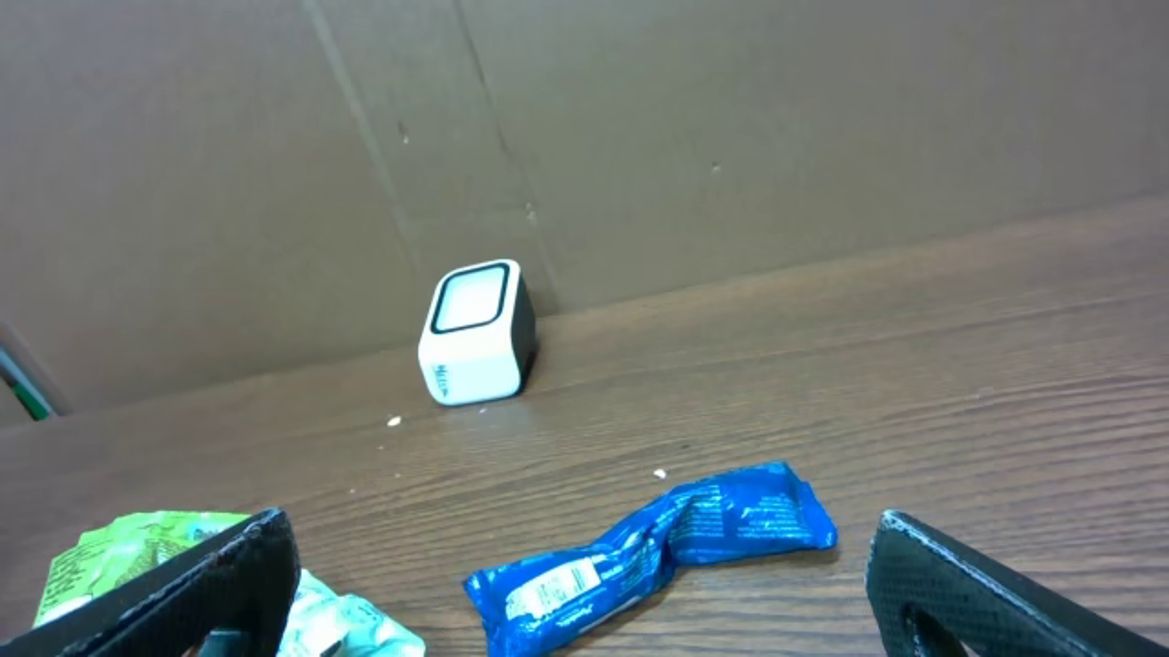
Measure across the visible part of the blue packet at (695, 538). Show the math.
Physical size ≈ 17.9 cm
Opposite edges: (482, 617), (813, 495)
Size in pixels = sqrt((813 - 482)^2 + (617 - 495)^2) = 353 px
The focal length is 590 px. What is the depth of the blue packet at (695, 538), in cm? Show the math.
Depth = focal length * physical size / size in pixels = 590 * 17.9 / 353 = 29.9 cm
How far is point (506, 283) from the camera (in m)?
0.556
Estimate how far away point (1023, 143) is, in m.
0.524
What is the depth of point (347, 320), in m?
0.723
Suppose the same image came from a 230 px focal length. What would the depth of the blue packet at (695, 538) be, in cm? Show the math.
Depth = focal length * physical size / size in pixels = 230 * 17.9 / 353 = 11.7 cm
